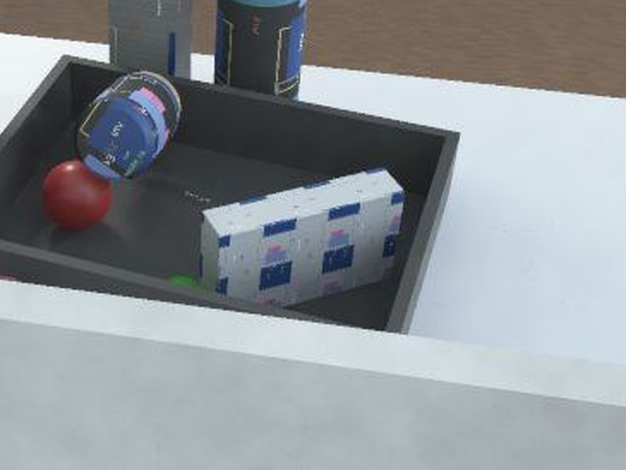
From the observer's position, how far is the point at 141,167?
1116mm

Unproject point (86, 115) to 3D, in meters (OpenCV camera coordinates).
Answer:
(-0.199, -0.105, 1.103)

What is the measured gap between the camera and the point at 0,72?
1361 mm

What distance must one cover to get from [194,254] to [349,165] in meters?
0.191

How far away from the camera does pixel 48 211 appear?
113.4cm

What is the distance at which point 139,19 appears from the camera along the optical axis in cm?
122.9

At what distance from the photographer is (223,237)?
3.349 ft

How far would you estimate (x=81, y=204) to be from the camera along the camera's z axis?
1121 mm

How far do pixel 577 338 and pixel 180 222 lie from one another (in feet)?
1.196

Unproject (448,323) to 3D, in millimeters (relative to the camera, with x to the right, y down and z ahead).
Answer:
(115, 76, 1114)

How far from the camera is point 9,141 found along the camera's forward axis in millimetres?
1142

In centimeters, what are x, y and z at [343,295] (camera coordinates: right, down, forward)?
(2.6, 5.3, 112.5)

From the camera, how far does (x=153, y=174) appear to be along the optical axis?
1.238 metres

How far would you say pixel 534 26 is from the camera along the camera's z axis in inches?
110.25
